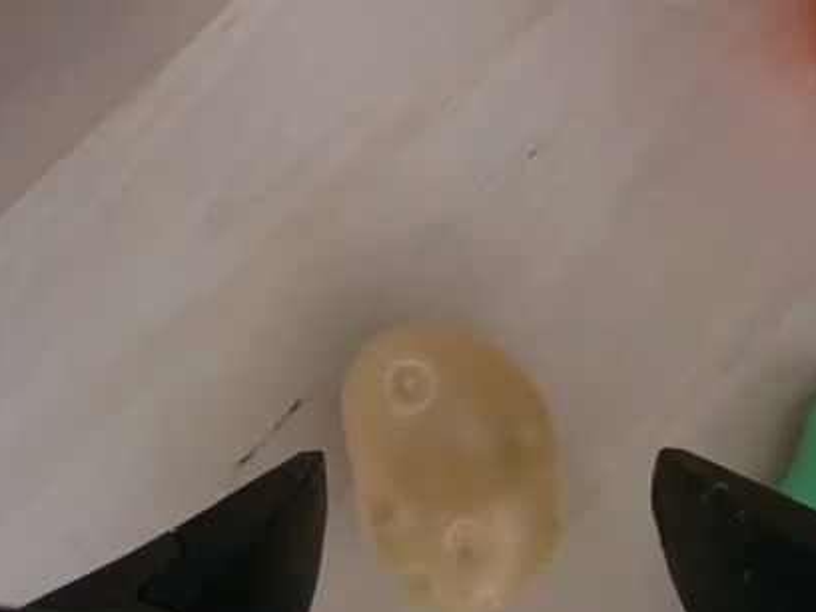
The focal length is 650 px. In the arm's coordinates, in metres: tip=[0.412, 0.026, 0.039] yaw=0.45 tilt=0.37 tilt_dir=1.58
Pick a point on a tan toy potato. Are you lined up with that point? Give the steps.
Tan toy potato: pixel (445, 419)
Where the gripper would land: (465, 470)
Offset right in the image ≈ -0.003 m
Offset up in the image ≈ 0.009 m
Image right, in the arm's axes = (cos(yaw), sin(yaw)) = (cos(0.45), sin(0.45)) = (0.900, 0.435)
Image up, in the arm's axes = (-sin(yaw), cos(yaw)) = (-0.435, 0.900)
Move = offset right × image right + offset up × image up = -0.003 × (0.900, 0.435) + 0.009 × (-0.435, 0.900) = (-0.007, 0.007) m
Goal = tip + move = (0.412, 0.026) + (-0.007, 0.007) = (0.405, 0.033) m
Distance to move = √((-0.007)² + 0.007²) = 0.010 m
Lined up (within 0.02 m)? 0.010 < 0.02, so yes
